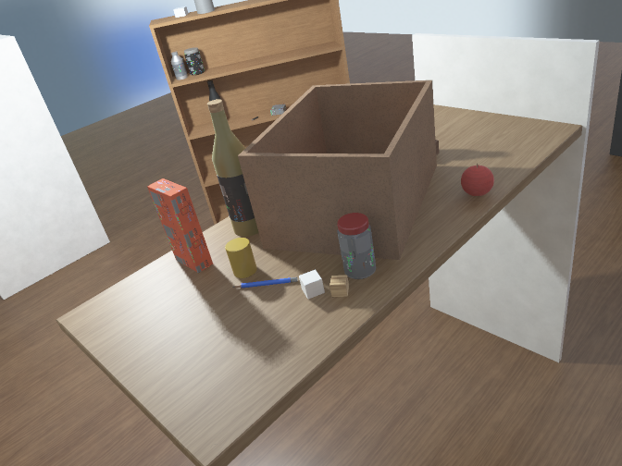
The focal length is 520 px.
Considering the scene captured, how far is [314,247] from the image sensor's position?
1.065m

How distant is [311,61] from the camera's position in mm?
2816

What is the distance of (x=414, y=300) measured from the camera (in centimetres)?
222.6

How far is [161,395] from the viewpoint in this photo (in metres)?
0.820

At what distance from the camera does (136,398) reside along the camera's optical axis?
823 mm

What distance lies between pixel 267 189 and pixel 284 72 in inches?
77.16

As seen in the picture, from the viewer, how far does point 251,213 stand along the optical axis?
1.148 m

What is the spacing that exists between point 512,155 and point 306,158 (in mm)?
607

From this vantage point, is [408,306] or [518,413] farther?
[408,306]

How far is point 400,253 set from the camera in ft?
3.292

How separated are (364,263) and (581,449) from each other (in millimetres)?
1108

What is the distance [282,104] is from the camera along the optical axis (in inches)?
111.30

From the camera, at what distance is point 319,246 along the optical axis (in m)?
1.058

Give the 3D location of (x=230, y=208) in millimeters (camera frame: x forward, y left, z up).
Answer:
(1146, 178, 54)

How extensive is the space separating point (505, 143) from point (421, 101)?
0.369 meters

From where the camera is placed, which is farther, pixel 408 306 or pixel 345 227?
pixel 408 306

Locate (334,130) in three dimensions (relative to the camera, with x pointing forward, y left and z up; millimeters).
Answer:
(1339, -61, 264)

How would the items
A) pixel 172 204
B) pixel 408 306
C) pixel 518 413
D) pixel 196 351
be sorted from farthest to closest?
pixel 408 306, pixel 518 413, pixel 172 204, pixel 196 351

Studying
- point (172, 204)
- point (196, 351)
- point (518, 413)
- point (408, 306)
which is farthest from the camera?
point (408, 306)

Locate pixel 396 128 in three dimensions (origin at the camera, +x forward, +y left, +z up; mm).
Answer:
(1272, -211, 257)

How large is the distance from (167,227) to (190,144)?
1766mm

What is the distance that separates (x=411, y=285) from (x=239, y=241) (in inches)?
13.64

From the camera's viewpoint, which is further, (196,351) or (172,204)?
(172,204)
